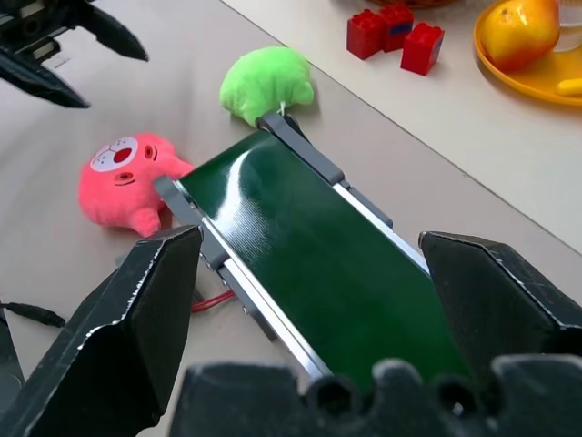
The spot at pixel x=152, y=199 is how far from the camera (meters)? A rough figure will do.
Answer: ~0.30 m
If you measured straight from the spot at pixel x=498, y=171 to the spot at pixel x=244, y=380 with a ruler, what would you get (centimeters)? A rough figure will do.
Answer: ~34 cm
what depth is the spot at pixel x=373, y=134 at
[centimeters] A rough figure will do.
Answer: ~36 cm
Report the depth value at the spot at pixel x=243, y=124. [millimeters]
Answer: ~382 mm
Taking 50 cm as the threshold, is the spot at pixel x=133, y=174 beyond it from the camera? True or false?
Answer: false
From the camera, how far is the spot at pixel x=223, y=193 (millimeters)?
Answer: ~258 mm
